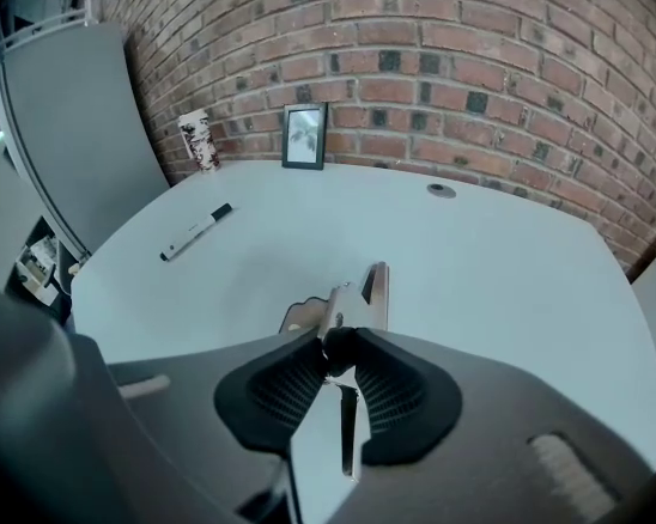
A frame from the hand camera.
Operator: I want to know how far the spot at pixel (195, 111) is from the spot at pixel (177, 290). In inches, please. A rough figure will do.
Robot: 20 inches.
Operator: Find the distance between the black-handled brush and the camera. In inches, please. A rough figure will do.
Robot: Not in frame.
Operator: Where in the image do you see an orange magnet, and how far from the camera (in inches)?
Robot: Not visible.
Operator: From this vantage point, how far off is the spot at pixel (325, 78) (inches)? A rough figure will do.
Robot: 10 inches.
Operator: Tell me the distance from the viewpoint to the black-and-white marker. In inches, please. A rough figure will do.
Robot: 10 inches.
